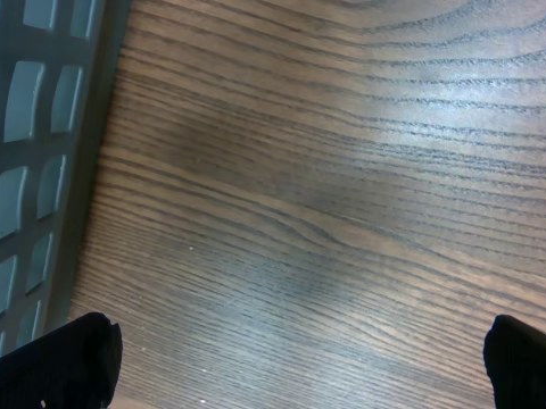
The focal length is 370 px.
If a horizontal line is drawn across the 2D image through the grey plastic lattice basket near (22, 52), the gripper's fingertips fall below it.
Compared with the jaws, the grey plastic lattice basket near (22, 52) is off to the left.
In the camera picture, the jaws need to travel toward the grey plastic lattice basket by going up.
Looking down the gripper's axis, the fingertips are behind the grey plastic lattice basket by 4.5 centimetres.
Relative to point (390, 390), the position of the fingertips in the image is higher.
